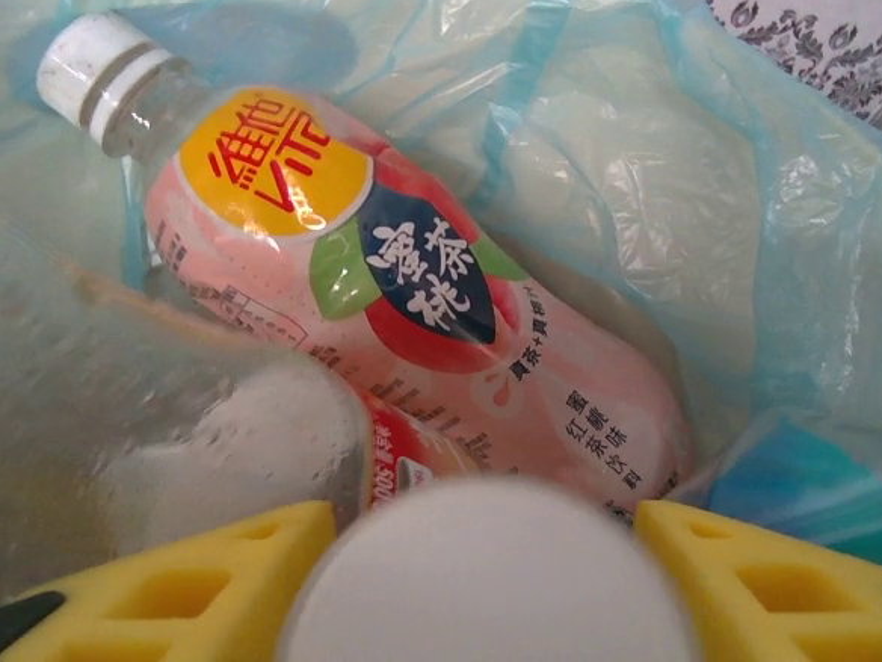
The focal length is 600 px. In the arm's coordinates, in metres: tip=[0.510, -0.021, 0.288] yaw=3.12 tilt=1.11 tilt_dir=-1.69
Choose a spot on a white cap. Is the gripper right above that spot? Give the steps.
White cap: at (490, 594)
Going straight down, the gripper lands at: (486, 530)
Error right in the image ≈ -0.005 m
Error up in the image ≈ -0.014 m
Image right, in the arm's axes = (cos(yaw), sin(yaw)) = (cos(3.12), sin(3.12)) = (-1.000, 0.022)
Image up, in the arm's axes = (-sin(yaw), cos(yaw)) = (-0.022, -1.000)
Move = error right × image right + error up × image up = -0.005 × (-1.000, 0.022) + (-0.014) × (-0.022, -1.000) = (0.005, 0.014) m
New position = tip + move = (0.510, -0.021) + (0.005, 0.014) = (0.515, -0.007) m
Length of the move = √(0.005² + 0.014²) = 0.015 m
Lined up (within 0.02 m)? 0.015 < 0.02, so yes
